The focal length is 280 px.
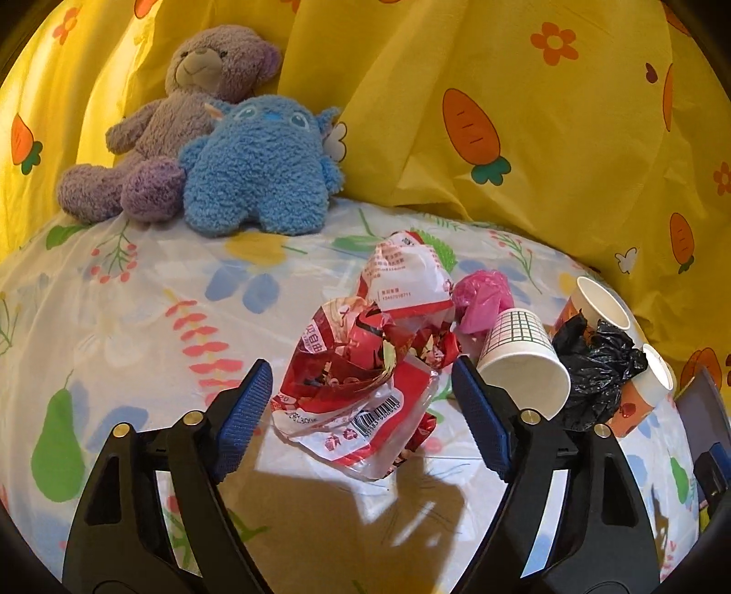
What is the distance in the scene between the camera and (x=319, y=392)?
111 millimetres

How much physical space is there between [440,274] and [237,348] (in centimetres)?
14.5

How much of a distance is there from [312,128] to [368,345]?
0.31 metres

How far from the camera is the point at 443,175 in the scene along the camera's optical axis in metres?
0.39

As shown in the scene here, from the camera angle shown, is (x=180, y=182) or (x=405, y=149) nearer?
(x=180, y=182)

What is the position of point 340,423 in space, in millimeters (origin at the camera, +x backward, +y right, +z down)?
(-123, -10, 63)

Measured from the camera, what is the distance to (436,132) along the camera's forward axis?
0.34 meters

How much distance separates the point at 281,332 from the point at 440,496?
152mm

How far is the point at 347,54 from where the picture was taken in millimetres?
276

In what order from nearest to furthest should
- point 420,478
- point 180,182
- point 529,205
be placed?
1. point 420,478
2. point 180,182
3. point 529,205

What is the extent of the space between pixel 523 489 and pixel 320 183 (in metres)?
0.31

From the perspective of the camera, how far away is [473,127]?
0.34 m

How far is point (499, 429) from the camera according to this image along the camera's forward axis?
0.223 ft

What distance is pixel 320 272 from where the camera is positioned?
0.836 ft

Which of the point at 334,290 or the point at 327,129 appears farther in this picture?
the point at 327,129

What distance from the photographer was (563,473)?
130 millimetres

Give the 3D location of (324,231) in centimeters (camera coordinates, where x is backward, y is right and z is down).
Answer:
(-30.4, -4.2, -6.6)

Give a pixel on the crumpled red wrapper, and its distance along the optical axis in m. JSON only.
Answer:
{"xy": [357, 379], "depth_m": 0.104}
